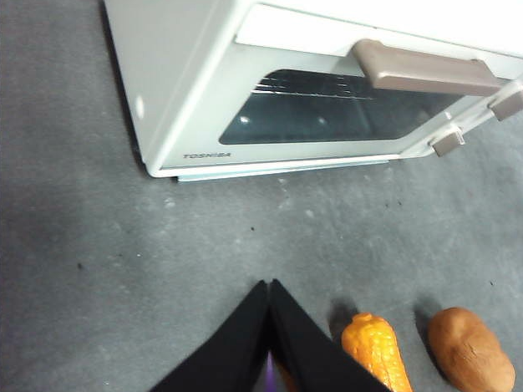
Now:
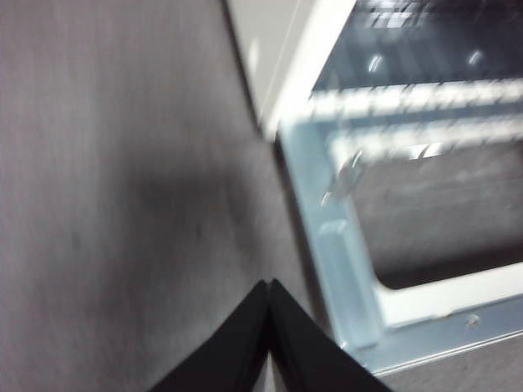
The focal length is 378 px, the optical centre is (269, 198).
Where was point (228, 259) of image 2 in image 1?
[111, 289]
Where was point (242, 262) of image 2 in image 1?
[125, 291]
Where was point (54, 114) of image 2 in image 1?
out of view
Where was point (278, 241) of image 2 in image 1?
[159, 271]
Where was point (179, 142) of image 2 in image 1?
[62, 180]
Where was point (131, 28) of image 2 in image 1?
[14, 67]
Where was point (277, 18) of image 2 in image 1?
[162, 87]
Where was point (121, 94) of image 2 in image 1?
[1, 132]
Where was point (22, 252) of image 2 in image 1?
out of view
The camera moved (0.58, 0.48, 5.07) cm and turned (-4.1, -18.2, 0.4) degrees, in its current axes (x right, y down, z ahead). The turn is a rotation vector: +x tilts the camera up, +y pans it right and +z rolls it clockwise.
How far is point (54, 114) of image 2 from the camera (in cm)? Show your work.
Same point in image 1: out of view, so can't triangulate
Estimated depth ≈ 26.4 cm
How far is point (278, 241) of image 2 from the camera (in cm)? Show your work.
Same point in image 1: (159, 271)
Lens distortion: small
With the camera's turn undone = (159, 271) rotated by (4.1, 18.2, -0.4) degrees = (283, 241)
Disparity in x = 283 − 278 = 5 px, too small to triangulate
Estimated depth ≈ 26.6 cm
